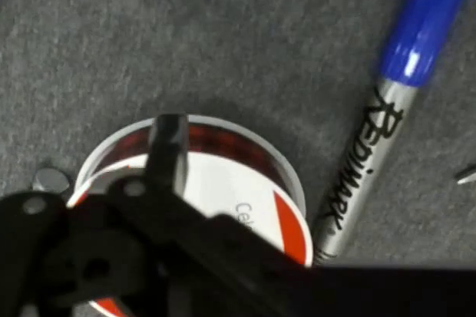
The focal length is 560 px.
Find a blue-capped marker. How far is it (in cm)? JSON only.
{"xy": [431, 9], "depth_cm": 18.3}
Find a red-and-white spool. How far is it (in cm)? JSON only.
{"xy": [242, 183], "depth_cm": 20.4}
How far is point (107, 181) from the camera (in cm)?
20.3
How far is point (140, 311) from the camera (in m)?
0.111
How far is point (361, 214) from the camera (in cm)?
24.2
